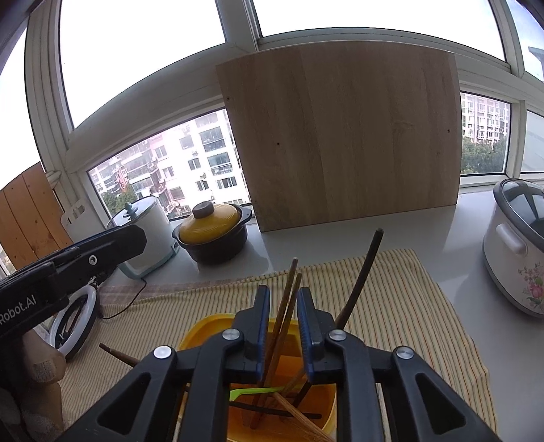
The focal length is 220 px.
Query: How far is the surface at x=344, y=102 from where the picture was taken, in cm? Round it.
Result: 39 cm
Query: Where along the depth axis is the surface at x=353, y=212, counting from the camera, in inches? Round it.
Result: 20 in
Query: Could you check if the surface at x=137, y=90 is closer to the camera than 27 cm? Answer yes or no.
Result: no
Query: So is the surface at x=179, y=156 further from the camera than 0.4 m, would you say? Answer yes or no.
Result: yes
